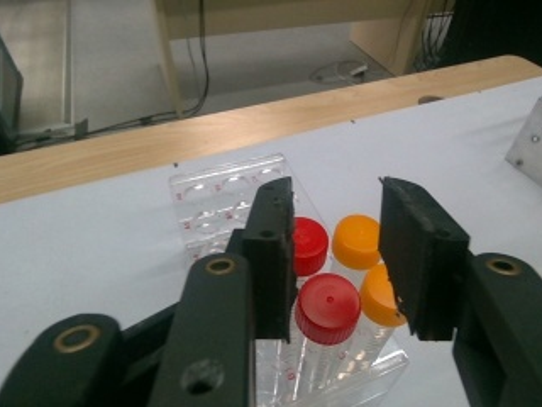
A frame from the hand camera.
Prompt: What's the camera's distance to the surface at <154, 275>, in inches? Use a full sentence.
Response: The distance between the lens and the surface at <154, 275> is 11 in.

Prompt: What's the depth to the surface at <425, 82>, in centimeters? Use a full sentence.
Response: Relative to the camera, the surface at <425, 82> sits at a depth of 53 cm.

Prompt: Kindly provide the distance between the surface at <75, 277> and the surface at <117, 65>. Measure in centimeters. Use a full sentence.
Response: In the real scene, the surface at <75, 277> and the surface at <117, 65> are separated by 199 cm, point to point.

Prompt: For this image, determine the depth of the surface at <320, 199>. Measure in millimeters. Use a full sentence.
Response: In camera coordinates, the surface at <320, 199> has a depth of 327 mm.

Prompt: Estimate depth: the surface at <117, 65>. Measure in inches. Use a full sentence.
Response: The distance between the lens and the surface at <117, 65> is 78 in.

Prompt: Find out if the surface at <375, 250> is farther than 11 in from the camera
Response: no

